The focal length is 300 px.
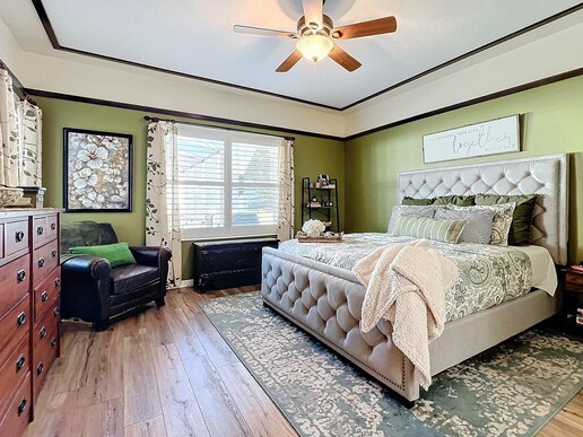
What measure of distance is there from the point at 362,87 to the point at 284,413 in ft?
13.4

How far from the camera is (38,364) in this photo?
6.64 feet

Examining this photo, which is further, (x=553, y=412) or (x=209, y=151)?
(x=209, y=151)

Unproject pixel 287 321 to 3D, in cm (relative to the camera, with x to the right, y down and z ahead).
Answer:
(-2, 103, 313)

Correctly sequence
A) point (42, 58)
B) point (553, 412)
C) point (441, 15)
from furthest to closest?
point (42, 58)
point (441, 15)
point (553, 412)

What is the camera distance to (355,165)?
562 cm

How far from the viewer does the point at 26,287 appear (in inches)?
70.6

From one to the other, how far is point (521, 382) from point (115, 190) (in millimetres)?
4578

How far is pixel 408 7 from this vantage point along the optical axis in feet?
7.98

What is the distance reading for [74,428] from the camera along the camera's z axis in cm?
176

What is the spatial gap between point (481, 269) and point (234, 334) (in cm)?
215

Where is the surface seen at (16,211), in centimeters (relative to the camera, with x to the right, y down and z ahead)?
(-128, -4, 155)

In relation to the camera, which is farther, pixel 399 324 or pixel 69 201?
pixel 69 201

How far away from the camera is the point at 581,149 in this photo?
8.72 ft

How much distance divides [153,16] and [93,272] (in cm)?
235

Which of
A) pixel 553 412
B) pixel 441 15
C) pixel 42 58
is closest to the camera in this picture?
pixel 553 412

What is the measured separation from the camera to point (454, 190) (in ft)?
12.2

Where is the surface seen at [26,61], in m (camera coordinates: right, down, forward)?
(-2.90, -1.75, 3.58)

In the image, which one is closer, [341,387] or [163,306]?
[341,387]

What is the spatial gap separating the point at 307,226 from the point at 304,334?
1.09 metres

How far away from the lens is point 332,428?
165cm

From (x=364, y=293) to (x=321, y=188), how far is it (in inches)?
145

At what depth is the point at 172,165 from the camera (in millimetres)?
4352
